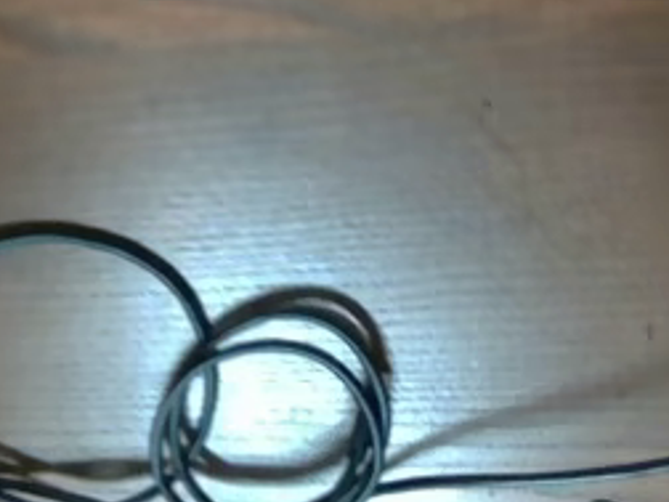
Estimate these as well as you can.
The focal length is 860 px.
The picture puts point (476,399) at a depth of 30.9 centimeters.
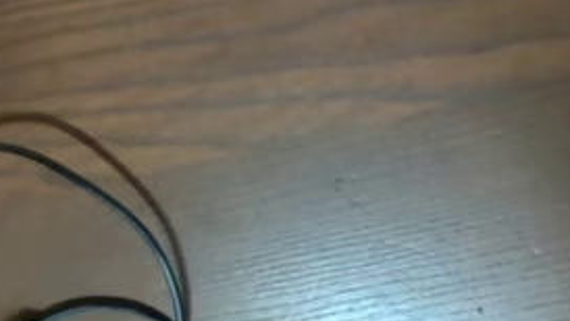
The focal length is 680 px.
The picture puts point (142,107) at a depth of 34.7 centimeters.
